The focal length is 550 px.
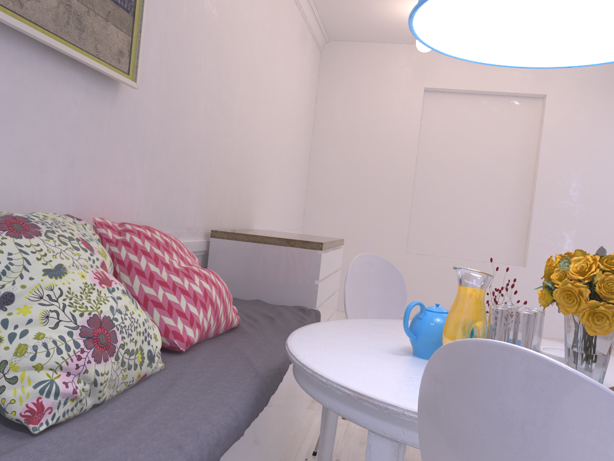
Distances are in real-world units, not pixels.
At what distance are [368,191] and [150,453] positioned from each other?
5.06 meters

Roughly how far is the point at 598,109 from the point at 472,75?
4.22ft

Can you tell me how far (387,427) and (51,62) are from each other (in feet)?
4.80

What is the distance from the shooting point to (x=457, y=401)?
0.77 meters

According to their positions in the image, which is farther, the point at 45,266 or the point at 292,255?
the point at 292,255

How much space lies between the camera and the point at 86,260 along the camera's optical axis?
54.9 inches

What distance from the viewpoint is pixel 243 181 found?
149 inches

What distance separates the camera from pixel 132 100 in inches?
87.0

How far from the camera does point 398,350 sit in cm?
154

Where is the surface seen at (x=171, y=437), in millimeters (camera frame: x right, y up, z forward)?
(-286, -437, 1151)

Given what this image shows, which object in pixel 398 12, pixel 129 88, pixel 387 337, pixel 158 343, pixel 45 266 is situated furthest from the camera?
pixel 398 12

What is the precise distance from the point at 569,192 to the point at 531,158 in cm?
52

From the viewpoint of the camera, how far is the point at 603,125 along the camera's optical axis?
218 inches

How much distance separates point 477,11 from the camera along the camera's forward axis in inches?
53.3

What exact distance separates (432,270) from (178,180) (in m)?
3.76

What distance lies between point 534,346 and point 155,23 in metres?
1.95

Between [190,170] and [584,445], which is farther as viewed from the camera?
[190,170]

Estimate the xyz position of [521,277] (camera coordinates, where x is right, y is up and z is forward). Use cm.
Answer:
(222, -49, 568)

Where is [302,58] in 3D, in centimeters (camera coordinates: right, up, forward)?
(-5, 162, 515)

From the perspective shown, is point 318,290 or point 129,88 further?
point 318,290

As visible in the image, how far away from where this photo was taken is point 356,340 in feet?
5.30

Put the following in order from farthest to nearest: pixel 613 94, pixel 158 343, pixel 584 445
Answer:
pixel 613 94 > pixel 158 343 > pixel 584 445

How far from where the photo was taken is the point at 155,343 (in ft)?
4.90
